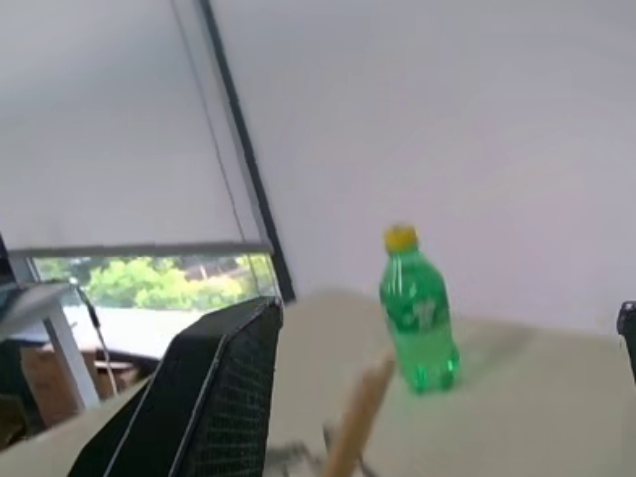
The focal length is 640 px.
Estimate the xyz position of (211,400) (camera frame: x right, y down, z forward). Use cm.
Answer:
(-1.1, 1.7, 6.8)

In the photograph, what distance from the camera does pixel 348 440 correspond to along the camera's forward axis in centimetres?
20.8

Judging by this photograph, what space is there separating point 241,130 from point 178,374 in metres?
1.13

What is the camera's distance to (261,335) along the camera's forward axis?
0.09 meters

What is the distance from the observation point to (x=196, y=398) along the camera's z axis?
68 millimetres

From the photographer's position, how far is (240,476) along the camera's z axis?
0.249 feet

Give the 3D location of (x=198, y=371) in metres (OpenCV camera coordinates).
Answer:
(-0.013, 0.015, 0.072)

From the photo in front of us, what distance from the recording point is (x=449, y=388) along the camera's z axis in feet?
2.02

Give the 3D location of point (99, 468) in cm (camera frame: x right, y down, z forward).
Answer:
(-2.1, 2.2, 6.2)

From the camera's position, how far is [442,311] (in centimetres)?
60.6

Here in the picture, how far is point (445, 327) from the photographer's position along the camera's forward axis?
0.61 metres

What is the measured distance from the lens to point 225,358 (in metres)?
0.07

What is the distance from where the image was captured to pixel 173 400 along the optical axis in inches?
2.68
